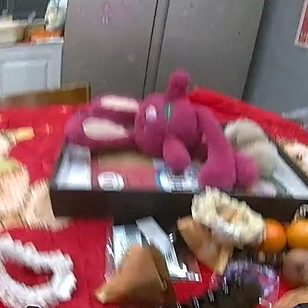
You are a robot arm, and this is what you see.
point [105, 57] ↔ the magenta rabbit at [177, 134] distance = 100 cm.
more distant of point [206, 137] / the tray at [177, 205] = Point [206, 137].
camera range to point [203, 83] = 138 cm.
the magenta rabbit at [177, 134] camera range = 37 cm.
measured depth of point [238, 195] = 27 cm.
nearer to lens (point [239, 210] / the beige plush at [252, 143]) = Point [239, 210].
